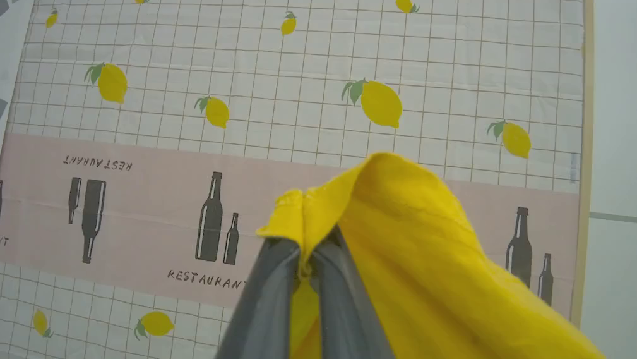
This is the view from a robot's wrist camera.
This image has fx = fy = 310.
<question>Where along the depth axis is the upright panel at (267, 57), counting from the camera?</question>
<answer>26.0 inches</answer>
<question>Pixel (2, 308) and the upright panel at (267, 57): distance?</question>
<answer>32.9 inches</answer>
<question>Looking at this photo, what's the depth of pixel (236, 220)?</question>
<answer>24.4 inches</answer>
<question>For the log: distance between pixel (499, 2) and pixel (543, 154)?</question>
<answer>13.0 inches</answer>
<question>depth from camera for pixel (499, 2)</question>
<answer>26.3 inches</answer>
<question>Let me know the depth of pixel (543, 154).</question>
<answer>24.7 inches</answer>
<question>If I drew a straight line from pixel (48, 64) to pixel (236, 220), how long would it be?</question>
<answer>24.1 inches</answer>
